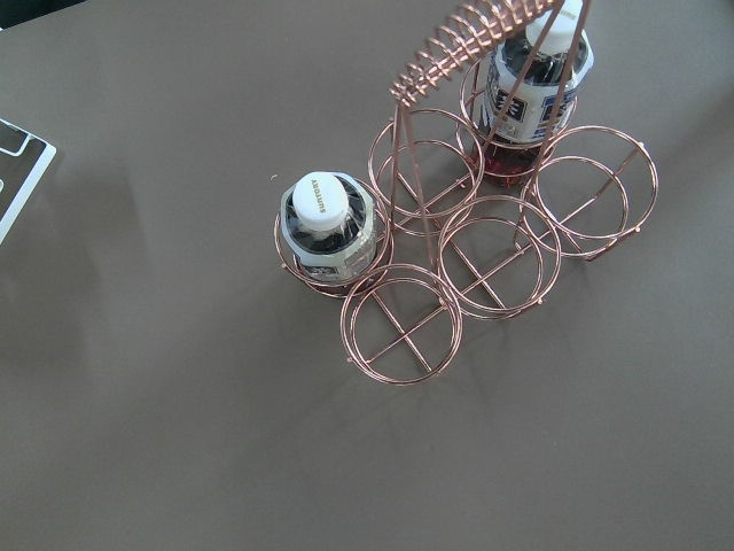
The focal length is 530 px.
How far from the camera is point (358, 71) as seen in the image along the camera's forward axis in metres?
0.545

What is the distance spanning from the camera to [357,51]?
0.549 meters

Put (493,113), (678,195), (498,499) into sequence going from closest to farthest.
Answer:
(493,113)
(498,499)
(678,195)

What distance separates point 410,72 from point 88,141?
483 mm

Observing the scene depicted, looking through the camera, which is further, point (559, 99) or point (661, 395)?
point (661, 395)

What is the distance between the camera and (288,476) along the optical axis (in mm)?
479

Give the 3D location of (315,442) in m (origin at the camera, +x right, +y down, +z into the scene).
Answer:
(-0.047, 0.148, 0.482)

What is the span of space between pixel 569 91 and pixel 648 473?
1.067 feet

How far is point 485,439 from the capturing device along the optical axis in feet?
1.540

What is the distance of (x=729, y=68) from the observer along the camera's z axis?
1.673 ft

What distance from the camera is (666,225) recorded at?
489 millimetres

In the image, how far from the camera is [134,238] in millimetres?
534

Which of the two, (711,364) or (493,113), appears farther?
(711,364)

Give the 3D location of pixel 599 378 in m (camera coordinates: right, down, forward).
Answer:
(0.204, 0.088, 0.470)

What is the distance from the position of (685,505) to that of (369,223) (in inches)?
14.34

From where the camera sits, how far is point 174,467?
0.489 metres

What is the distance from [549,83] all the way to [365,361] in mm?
278

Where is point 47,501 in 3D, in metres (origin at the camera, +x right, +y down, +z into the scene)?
(-0.298, 0.207, 0.494)

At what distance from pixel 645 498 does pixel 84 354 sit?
0.526 m

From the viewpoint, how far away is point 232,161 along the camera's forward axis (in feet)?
1.772

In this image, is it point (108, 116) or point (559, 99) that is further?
point (108, 116)

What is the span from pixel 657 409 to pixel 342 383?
27.6cm

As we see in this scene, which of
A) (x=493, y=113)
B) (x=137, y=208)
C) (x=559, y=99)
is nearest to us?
(x=559, y=99)
